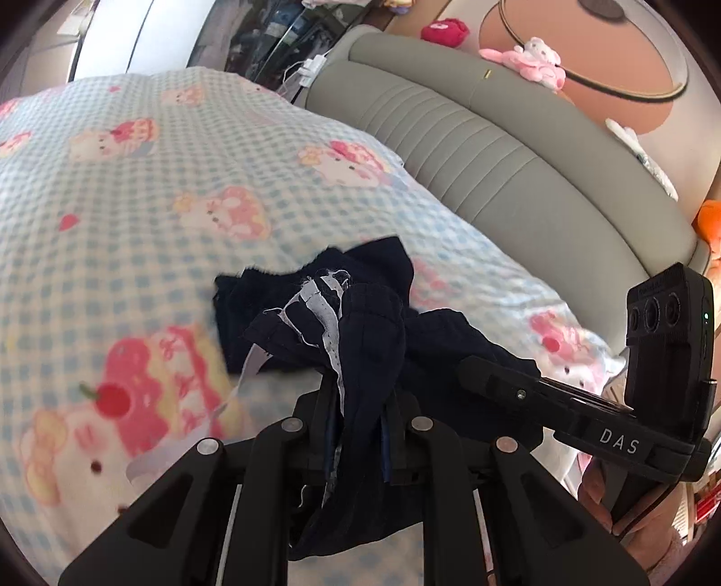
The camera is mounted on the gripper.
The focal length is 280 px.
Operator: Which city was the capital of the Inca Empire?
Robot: Cusco was the capital of the Inca Empire.
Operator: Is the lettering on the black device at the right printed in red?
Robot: No, it's white.
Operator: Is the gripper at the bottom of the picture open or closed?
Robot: Partly open, with dark cloth between its jaws.
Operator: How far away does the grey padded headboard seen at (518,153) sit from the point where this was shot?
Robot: 52.9 cm
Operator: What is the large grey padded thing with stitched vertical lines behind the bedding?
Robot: It is the headboard of a bed.
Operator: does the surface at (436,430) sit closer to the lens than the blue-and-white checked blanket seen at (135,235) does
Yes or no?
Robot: yes
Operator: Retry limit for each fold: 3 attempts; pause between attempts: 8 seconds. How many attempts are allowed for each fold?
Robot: 3 attempts.
